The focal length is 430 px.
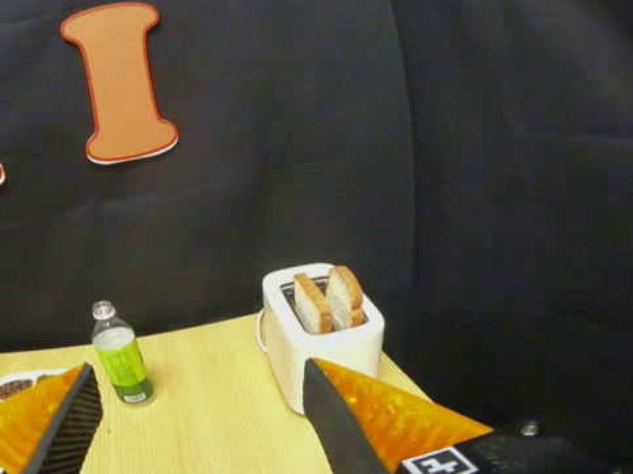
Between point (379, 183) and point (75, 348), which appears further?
point (379, 183)

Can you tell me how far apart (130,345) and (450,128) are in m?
0.709

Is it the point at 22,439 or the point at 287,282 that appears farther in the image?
the point at 287,282

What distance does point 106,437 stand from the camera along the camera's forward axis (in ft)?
1.585

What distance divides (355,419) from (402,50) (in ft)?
2.830

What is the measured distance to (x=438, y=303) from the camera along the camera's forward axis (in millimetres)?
934

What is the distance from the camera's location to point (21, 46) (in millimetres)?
494

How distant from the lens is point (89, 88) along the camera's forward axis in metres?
0.578

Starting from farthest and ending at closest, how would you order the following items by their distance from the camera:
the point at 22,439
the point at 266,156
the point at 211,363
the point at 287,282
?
the point at 266,156, the point at 211,363, the point at 287,282, the point at 22,439

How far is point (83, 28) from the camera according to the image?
53.1cm

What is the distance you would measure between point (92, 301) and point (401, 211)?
68.5cm

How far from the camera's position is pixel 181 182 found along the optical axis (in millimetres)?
708

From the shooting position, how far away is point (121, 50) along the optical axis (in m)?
0.575

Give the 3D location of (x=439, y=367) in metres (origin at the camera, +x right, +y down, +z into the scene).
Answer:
(0.320, 0.361, 0.962)

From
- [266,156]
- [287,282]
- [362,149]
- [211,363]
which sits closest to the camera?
[287,282]

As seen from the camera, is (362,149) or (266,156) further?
(362,149)

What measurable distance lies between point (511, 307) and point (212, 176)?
0.652 meters

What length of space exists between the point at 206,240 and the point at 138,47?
1.376 feet

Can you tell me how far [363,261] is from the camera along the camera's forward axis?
93.4 centimetres

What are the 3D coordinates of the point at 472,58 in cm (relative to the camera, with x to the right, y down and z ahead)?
(31.5, -35.1, 68.0)

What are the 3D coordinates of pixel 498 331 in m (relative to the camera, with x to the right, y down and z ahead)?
(0.393, 0.229, 0.803)

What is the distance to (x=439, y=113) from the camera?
79.0 cm

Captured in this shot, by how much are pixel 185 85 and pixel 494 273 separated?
0.707 meters
